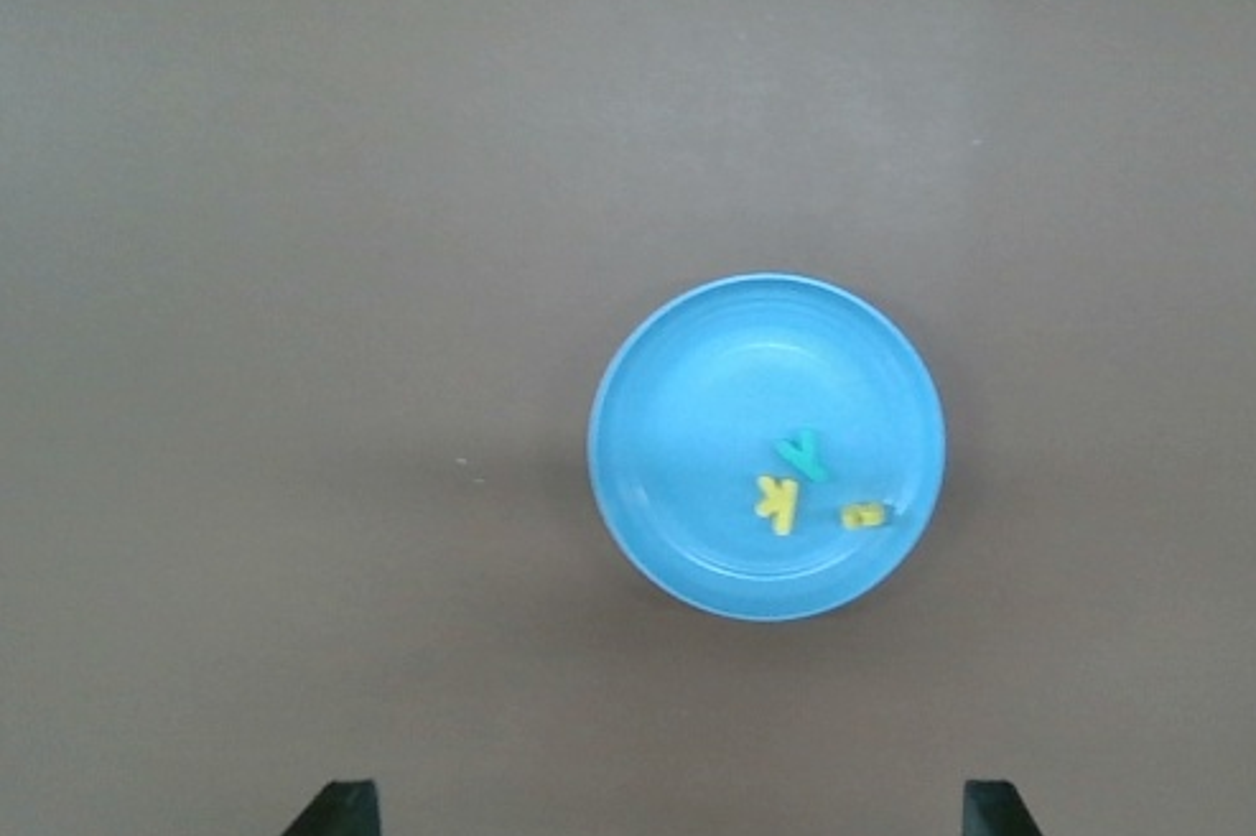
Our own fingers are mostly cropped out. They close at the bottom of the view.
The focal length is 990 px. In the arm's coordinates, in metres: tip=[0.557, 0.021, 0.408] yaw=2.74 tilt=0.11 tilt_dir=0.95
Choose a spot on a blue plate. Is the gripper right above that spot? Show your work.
Blue plate: at (765, 432)
Spot straight below the gripper: (735, 398)
Error right in the image ≈ 0.017 m
Error up in the image ≈ -0.020 m
Image right, in the arm's axes = (cos(yaw), sin(yaw)) = (cos(2.74), sin(2.74)) = (-0.920, 0.391)
Image up, in the arm's axes = (-sin(yaw), cos(yaw)) = (-0.391, -0.920)
Move = error right * image right + error up * image up = 0.017 * (-0.920, 0.391) + (-0.020) * (-0.391, -0.920) = (-0.008, 0.025) m
Goal = tip + move = (0.557, 0.021) + (-0.008, 0.025) = (0.549, 0.046) m
Distance to move = sqrt((-0.008)^2 + 0.025^2) = 0.026 m
Lined up (within 0.02 m)? 0.026 >= 0.02, so no
